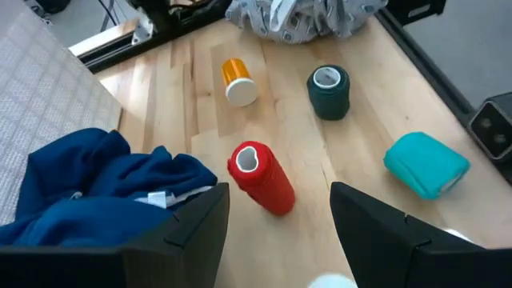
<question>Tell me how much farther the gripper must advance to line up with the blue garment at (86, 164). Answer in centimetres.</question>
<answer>14.8 cm</answer>
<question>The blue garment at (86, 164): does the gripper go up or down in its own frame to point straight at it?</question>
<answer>down</answer>
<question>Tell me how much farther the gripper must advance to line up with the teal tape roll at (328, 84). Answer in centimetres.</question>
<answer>20.0 cm</answer>
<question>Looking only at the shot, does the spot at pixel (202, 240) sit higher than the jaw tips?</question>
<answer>no</answer>
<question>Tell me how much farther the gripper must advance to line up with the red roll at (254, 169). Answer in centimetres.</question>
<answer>8.8 cm</answer>
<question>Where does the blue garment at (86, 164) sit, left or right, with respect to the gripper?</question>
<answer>left</answer>
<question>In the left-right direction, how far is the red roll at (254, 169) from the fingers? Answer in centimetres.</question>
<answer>left by 1.3 cm</answer>
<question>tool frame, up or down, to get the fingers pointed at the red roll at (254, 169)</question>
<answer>down</answer>
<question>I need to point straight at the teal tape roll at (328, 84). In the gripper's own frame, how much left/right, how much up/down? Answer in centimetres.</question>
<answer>right by 6.8 cm, up by 2.2 cm</answer>
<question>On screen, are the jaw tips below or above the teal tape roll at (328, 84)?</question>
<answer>below</answer>
